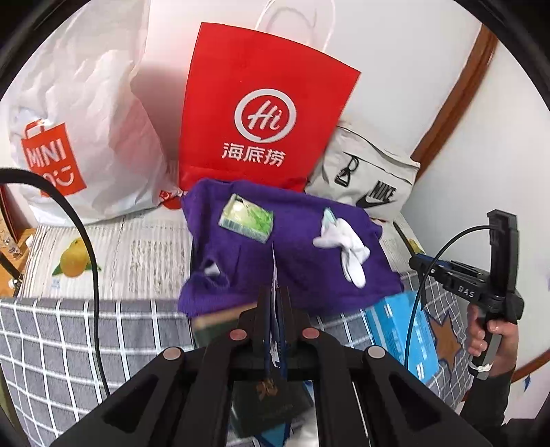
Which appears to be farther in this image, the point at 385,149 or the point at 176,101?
the point at 385,149

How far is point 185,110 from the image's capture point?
0.227 meters

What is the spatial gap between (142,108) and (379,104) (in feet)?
1.717

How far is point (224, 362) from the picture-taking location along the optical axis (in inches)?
2.45

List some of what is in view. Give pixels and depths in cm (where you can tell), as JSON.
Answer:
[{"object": "thin flat sheet", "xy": [273, 265]}, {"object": "green tissue packet", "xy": [246, 218], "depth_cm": 29.8}, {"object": "white Miniso bag", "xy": [79, 120]}, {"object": "purple cloth", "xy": [299, 248], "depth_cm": 33.5}, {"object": "blue tissue pack", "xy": [402, 330], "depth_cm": 23.9}, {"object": "red paper bag", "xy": [261, 113], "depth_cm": 25.1}]

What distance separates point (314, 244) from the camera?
1.147ft

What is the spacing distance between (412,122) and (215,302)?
27.97 inches

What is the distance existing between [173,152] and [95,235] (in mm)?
233

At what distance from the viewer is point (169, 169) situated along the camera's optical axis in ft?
1.051

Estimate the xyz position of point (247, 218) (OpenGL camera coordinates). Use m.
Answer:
(-0.034, 0.029, -0.299)

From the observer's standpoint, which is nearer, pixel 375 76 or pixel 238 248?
pixel 238 248

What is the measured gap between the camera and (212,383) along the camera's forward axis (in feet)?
0.170

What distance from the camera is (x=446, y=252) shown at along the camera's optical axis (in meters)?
0.541

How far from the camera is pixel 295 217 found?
37.6 centimetres

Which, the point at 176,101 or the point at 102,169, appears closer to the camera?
the point at 102,169

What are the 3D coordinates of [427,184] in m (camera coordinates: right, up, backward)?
(0.562, 0.196, -0.587)

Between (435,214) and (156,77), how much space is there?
86.5 centimetres

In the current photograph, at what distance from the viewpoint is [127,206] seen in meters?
0.238
